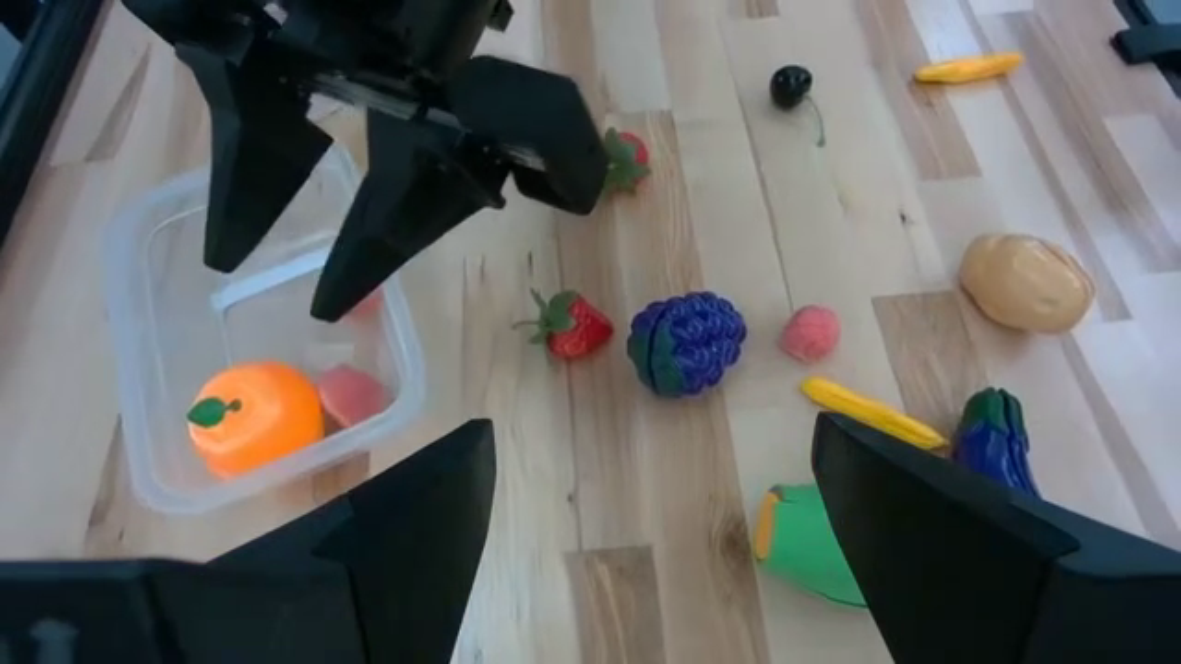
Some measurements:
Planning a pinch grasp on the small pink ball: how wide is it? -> About 2.5 centimetres.
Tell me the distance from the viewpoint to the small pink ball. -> About 29.2 centimetres.
